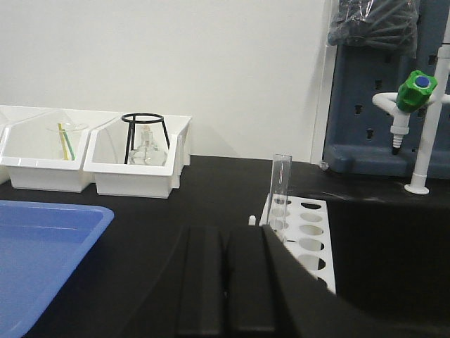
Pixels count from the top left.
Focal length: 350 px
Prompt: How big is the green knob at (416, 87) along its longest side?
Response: 0.058 m

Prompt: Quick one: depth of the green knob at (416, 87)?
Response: 0.465 m

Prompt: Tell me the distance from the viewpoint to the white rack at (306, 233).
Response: 0.356 m

